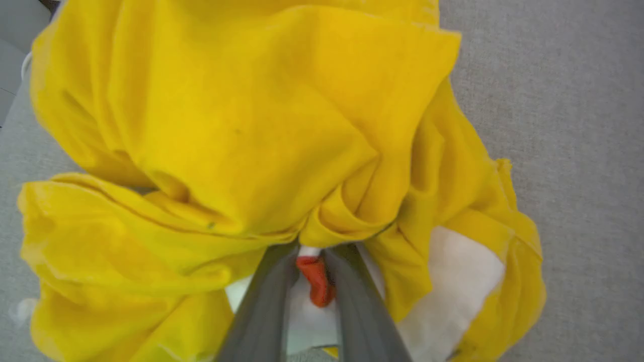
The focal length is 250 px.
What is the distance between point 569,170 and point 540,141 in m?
0.022

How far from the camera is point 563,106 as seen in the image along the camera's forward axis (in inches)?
5.60

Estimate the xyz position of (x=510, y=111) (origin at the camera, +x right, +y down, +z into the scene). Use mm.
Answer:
(111, -38, 141)

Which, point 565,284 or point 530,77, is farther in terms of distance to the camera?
point 530,77

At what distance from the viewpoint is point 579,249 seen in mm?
120

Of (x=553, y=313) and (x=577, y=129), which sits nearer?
(x=553, y=313)

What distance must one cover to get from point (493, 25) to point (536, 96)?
0.056 metres

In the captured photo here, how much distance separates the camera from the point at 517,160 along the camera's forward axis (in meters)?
0.132

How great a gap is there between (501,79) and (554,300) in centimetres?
12.3

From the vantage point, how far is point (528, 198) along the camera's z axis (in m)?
0.127

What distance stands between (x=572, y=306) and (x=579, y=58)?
0.155m

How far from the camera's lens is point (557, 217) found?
0.407 feet

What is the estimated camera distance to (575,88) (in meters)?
0.146

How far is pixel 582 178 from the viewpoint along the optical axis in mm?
130

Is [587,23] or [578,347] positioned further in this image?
[587,23]

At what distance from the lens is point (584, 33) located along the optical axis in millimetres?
160

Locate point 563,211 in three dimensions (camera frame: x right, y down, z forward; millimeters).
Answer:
(128, 19, 125)

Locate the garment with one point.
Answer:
(262, 125)
